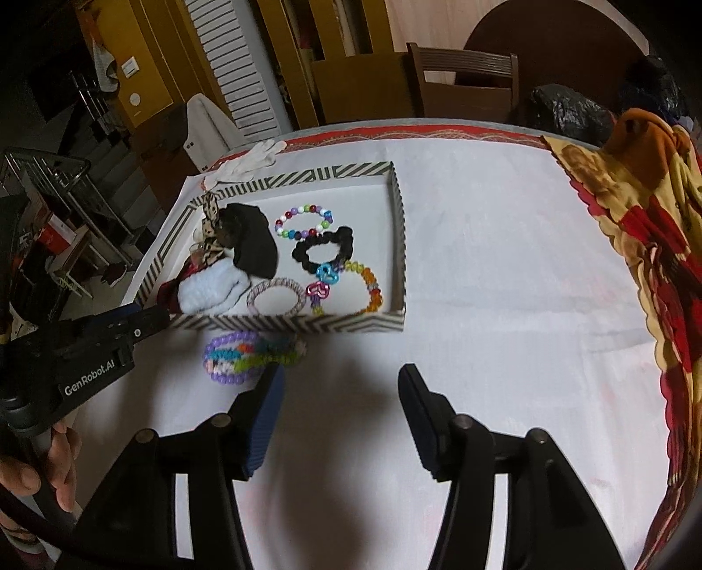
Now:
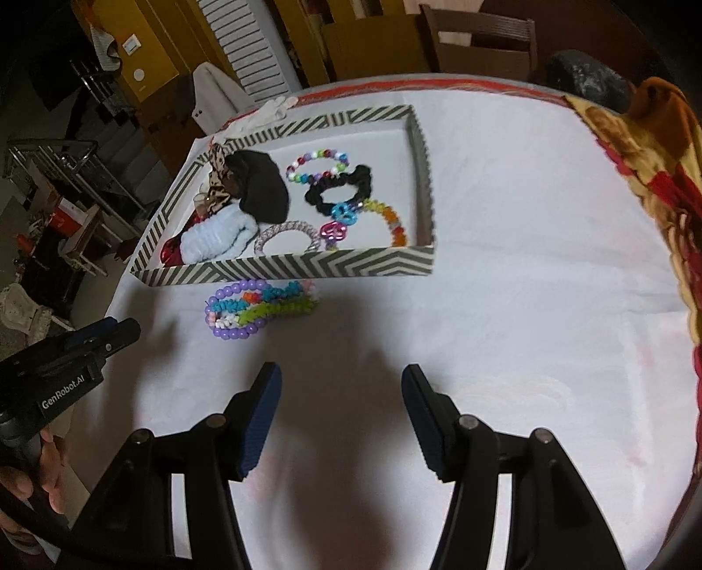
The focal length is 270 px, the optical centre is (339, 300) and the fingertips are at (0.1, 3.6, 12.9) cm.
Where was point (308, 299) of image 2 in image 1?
[296, 352]
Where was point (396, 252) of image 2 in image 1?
[371, 316]
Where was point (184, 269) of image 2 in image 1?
[183, 318]
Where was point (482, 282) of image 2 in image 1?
[449, 336]
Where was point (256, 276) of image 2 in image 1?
[249, 329]
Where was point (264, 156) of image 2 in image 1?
[254, 209]
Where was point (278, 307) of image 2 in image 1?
[270, 358]
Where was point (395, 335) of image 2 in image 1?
[372, 381]
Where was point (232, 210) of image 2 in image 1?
[226, 265]
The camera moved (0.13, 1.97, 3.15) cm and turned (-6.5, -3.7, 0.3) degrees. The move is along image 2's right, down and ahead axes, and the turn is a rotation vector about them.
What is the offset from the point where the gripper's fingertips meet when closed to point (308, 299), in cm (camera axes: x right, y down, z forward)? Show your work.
In image 1: (296, 352)
Lens distortion: small
Without the rotation = (296, 352) rotated by (6.5, 3.7, -0.3) degrees = (314, 321)
Disparity in y = 321 - 299 = 22 px
Pixels from centre = 321 - 300 = 21 px
Depth = (focal length * move down - pixels from centre * move ahead) / disparity = (270 * 1.97 - 21 * 3.15) / 22 = (531.9 - 66.15) / 22 = 465.75 / 22 = 21.2 cm
Right of the camera = (x - centre x) * depth / focal length = (308 - 339) * 21.2 / 270 = -2.4 cm
Down from the camera = (y - centre y) * depth / focal length = (299 - 300) * 21.2 / 270 = -0.1 cm
Offset = (right, down, depth) - fingertips = (-2.4, -0.1, 21.2) - (0.1, 3.6, 12.9) = (-2.5, -3.7, 8.3) cm
Between the fingers? no
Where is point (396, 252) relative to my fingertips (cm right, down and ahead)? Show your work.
In image 1: (371, 316)
Lens distortion: small
Without the rotation = (371, 316) rotated by (6.5, 3.7, -0.3) degrees = (389, 285)
Disparity in y = 285 - 252 = 33 px
Pixels from centre = 285 - 300 = -15 px
Depth = (focal length * move down - pixels from centre * move ahead) / disparity = (270 * 1.97 - (-15) * 3.15) / 33 = (531.9 - (-47.25)) / 33 = 579.15 / 33 = 17.6 cm
Right of the camera = (x - centre x) * depth / focal length = (396 - 339) * 17.6 / 270 = 3.7 cm
Down from the camera = (y - centre y) * depth / focal length = (252 - 300) * 17.6 / 270 = -3.1 cm
Offset = (right, down, depth) - fingertips = (3.7, -3.1, 17.6) - (0.1, 3.6, 12.9) = (3.6, -6.7, 4.7) cm
Between the fingers? no
